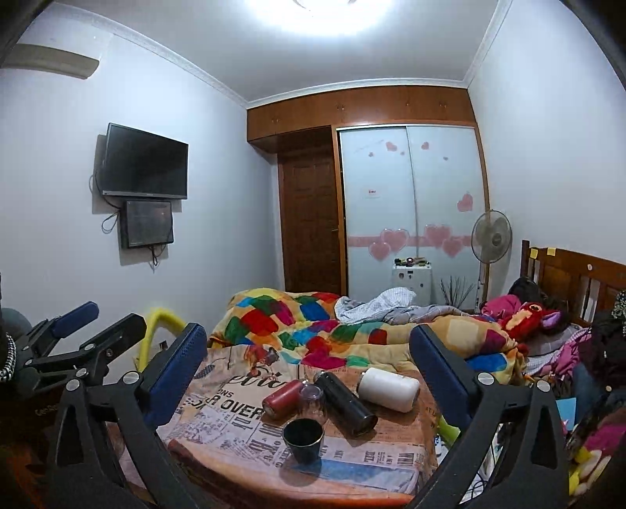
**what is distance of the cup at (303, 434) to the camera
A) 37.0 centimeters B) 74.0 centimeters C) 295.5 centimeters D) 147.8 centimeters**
A

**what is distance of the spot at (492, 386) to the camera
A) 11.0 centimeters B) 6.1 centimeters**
B

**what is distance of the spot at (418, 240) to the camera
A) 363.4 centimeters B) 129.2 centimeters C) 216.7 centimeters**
C

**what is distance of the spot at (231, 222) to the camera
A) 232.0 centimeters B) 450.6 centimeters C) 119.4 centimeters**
A

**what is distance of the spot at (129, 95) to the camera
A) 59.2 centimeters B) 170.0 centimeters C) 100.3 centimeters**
C

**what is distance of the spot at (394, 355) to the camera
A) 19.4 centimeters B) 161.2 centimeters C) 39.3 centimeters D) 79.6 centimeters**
D

